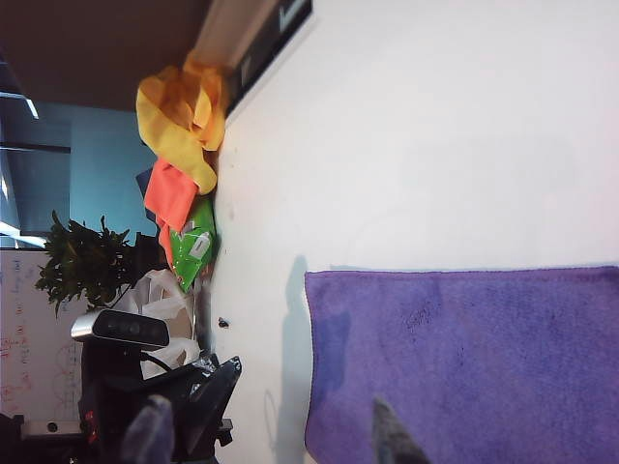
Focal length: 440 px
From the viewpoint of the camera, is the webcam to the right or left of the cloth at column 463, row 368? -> left
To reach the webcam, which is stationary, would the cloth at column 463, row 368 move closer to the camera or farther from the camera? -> farther
